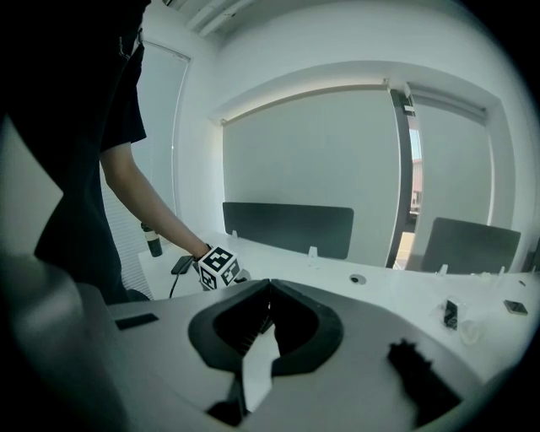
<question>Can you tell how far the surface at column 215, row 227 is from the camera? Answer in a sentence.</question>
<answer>From the viewpoint of this photo, the surface at column 215, row 227 is 44.7 inches away.</answer>
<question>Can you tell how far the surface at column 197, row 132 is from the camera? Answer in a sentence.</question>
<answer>From the viewpoint of this photo, the surface at column 197, row 132 is 33.9 inches away.</answer>
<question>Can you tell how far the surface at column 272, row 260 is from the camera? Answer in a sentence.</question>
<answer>From the viewpoint of this photo, the surface at column 272, row 260 is 23.5 inches away.</answer>
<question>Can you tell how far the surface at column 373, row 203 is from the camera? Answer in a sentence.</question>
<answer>From the viewpoint of this photo, the surface at column 373, row 203 is 22.5 inches away.</answer>
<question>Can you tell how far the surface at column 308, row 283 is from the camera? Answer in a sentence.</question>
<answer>From the viewpoint of this photo, the surface at column 308, row 283 is 17.0 inches away.</answer>
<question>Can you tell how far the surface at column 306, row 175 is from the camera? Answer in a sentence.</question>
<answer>From the viewpoint of this photo, the surface at column 306, row 175 is 28.9 inches away.</answer>
